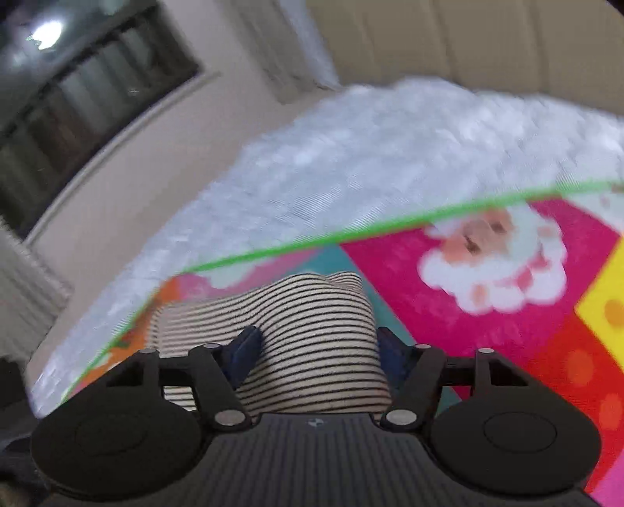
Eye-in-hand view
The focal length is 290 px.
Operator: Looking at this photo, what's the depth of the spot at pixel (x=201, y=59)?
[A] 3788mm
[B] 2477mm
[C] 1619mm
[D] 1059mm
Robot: [D]
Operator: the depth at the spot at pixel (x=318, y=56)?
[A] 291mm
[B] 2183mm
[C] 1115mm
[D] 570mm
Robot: [C]
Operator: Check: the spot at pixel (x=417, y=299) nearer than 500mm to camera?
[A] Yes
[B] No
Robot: [A]
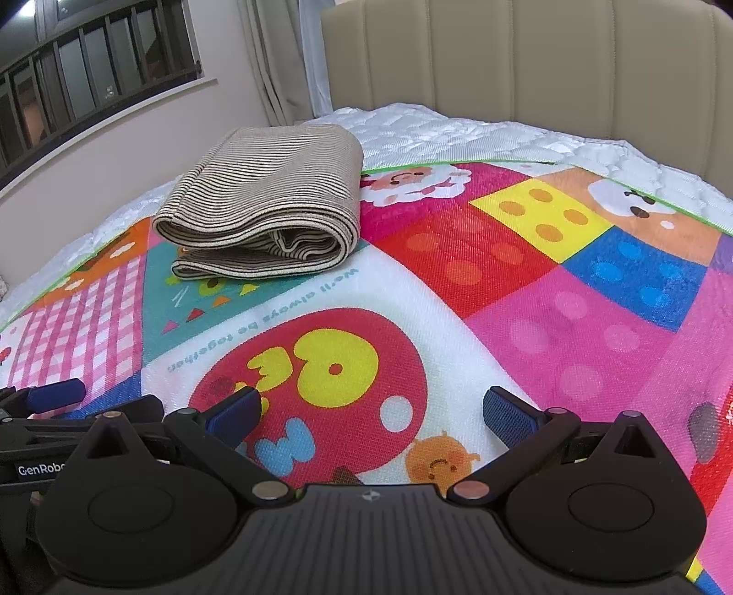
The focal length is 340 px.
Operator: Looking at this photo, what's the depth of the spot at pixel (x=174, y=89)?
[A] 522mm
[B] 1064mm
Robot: [B]
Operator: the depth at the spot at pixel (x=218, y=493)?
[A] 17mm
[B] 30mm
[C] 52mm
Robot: [C]
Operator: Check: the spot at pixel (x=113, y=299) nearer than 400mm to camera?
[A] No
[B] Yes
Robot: [B]
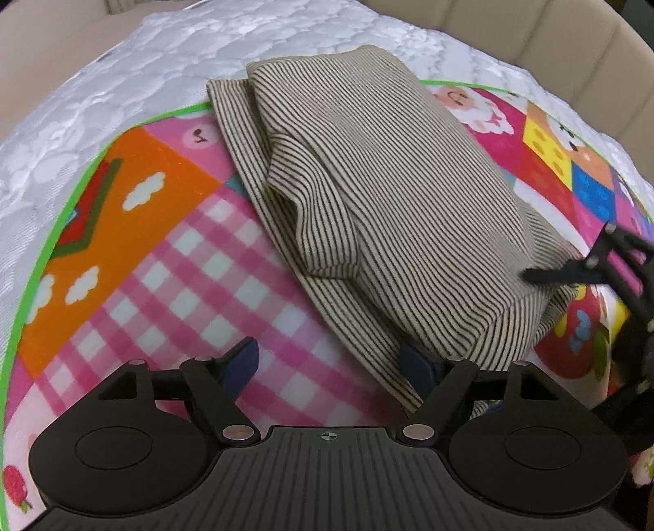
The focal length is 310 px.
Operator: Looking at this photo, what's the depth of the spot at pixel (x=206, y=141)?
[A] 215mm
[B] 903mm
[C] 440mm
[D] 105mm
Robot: [A]
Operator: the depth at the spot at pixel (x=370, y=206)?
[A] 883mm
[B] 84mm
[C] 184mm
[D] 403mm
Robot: [C]
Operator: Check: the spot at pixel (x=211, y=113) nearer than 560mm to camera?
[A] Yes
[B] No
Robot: [A]
